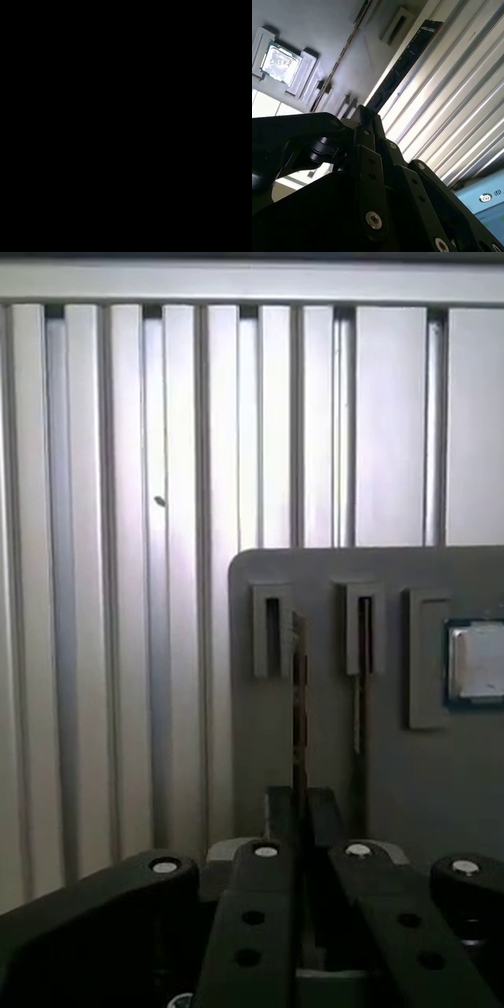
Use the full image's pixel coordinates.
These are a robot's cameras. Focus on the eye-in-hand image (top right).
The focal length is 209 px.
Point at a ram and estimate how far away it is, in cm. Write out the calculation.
Location: (402, 69)
Endpoints: (370, 109), (434, 21)
Size in the image = √((434 − 370)² + (109 − 21)²) = 109 px
Actual size ≈ 6.8 cm
Depth = focal length × actual size / size in the image = 209 × 6.8 / 109 = 13.0 cm
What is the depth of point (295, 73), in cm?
23.0
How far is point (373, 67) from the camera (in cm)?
23.4
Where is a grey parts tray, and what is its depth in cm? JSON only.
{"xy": [323, 31], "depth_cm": 21.8}
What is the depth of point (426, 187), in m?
0.102
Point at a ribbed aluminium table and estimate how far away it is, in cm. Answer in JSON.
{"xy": [465, 105], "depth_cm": 26.7}
